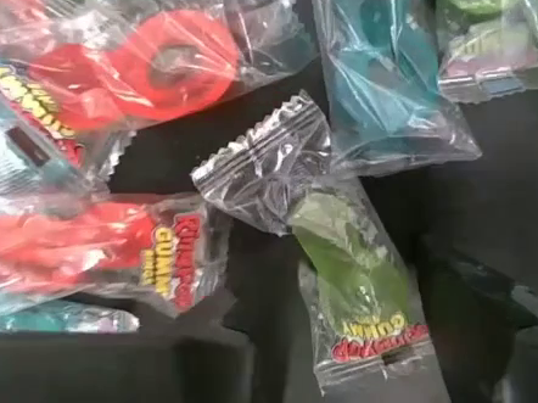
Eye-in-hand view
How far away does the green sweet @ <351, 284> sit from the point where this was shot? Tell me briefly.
Roughly 0.093 meters from the viewpoint.

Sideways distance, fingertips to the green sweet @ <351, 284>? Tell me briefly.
Looks like 0.003 meters left.

